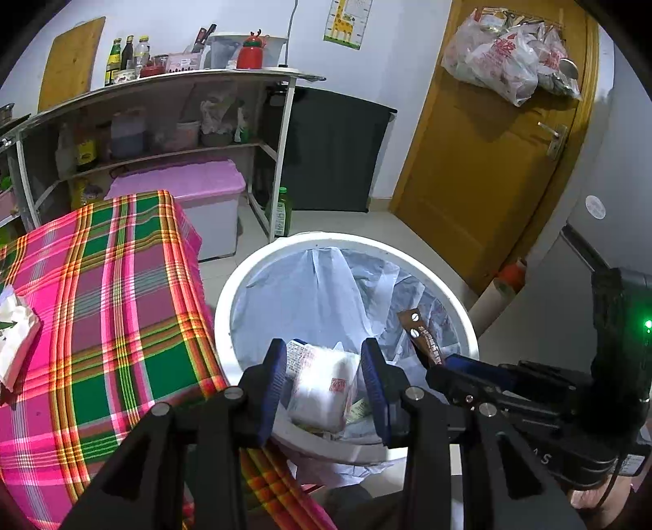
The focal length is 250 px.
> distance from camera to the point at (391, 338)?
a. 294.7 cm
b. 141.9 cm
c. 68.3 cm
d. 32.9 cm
d. 32.9 cm
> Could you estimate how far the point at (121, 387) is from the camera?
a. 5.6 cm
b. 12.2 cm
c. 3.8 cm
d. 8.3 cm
b. 12.2 cm
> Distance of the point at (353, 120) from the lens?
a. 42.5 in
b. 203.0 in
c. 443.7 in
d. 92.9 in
a. 42.5 in
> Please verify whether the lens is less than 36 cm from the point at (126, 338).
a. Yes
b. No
a. Yes
